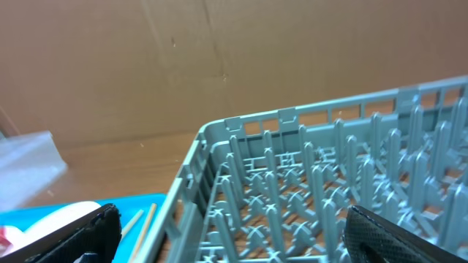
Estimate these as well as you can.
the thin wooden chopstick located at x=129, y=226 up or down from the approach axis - down
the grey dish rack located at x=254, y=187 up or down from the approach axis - down
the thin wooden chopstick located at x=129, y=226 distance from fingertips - 0.34 meters
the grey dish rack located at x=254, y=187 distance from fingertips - 0.28 meters
